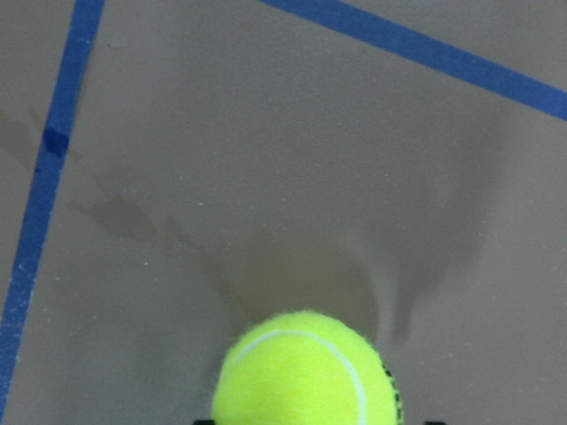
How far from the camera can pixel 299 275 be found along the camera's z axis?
0.17 meters

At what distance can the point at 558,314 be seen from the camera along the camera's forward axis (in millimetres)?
184

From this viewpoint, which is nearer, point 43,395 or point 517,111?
point 517,111

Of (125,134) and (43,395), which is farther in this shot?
(43,395)

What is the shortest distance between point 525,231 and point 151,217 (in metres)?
0.16

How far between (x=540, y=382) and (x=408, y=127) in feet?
0.45

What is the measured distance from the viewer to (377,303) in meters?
0.18

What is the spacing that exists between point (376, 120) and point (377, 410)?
0.10m

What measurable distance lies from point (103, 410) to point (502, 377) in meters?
0.18

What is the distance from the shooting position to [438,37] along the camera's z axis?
0.15 meters

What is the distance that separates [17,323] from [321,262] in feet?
0.43

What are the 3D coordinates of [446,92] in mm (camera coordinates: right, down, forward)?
(64, -46, 160)

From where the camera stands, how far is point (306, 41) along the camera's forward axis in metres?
0.15

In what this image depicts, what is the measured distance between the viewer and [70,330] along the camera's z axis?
6.94 inches

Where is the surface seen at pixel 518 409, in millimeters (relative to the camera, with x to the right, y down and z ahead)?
(113, 95, 195)

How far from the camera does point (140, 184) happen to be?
0.16 metres

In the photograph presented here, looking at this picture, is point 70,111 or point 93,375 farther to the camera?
point 93,375

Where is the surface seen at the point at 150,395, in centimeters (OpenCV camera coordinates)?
(-6.1, 8.4, 18.5)

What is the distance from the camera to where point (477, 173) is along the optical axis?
16.8 centimetres

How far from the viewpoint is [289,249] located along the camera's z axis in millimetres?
172
